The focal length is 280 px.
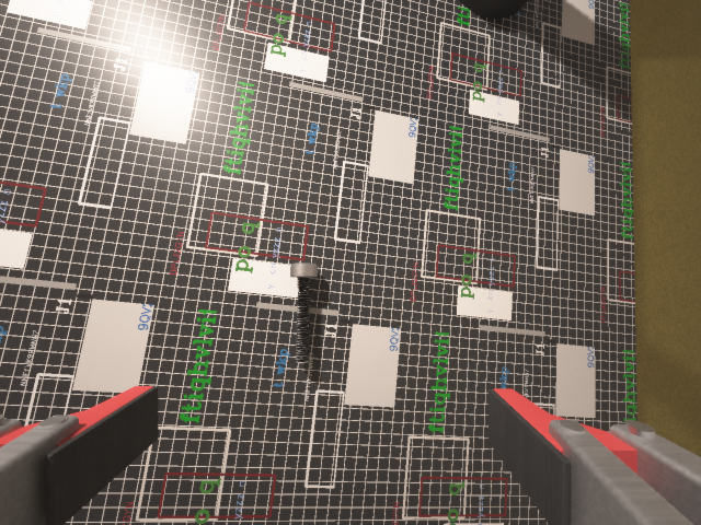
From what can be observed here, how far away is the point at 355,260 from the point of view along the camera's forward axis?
0.706 feet

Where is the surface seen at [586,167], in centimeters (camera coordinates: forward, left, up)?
(25.9, -22.0, 8.8)

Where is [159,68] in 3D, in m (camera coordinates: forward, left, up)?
(0.207, 0.142, 0.145)

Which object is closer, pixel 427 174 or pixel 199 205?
pixel 199 205

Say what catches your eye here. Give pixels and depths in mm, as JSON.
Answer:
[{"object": "bolt", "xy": [302, 325], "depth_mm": 191}]

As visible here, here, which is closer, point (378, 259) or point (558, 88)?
point (378, 259)

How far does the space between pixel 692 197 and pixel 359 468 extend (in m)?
1.641

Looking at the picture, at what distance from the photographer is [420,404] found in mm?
211

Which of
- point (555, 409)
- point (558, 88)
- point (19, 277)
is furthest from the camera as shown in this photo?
point (558, 88)

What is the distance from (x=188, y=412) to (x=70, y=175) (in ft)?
0.593

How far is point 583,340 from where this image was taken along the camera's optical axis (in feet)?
0.785

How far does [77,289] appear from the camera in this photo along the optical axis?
184 mm

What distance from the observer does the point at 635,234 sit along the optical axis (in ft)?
3.344

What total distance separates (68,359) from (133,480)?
0.289 feet

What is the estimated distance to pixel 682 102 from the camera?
3.695 feet

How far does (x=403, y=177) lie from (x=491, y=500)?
0.260 metres

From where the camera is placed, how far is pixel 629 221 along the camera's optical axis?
0.260 metres

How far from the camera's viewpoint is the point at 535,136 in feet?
0.833
